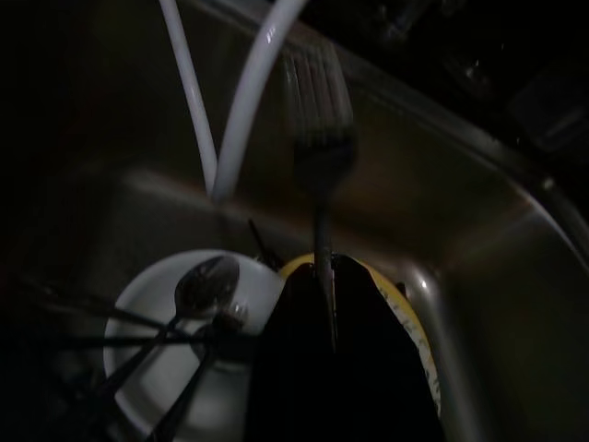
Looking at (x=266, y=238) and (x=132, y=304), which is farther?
(x=266, y=238)

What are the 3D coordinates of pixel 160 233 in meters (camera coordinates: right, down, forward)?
(-0.127, 0.012, 0.353)

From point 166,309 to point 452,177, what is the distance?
0.312 metres

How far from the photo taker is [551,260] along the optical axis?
37.9 centimetres

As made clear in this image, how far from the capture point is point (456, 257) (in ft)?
1.536

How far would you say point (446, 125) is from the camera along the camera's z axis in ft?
1.198

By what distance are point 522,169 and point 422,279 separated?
0.184 m

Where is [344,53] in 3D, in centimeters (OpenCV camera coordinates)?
(4.5, -15.2, 33.1)

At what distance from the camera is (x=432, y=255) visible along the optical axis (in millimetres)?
486

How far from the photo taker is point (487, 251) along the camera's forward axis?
434 millimetres

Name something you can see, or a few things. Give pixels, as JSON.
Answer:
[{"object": "silver metal fork", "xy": [318, 137]}]

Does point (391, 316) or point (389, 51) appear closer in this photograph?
point (391, 316)

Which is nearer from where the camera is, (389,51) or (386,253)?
(389,51)

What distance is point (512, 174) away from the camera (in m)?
0.392

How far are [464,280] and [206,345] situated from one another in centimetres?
33.7

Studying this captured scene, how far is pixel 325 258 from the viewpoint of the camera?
96 millimetres

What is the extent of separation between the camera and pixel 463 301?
1.509 feet

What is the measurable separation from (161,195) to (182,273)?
0.103 m
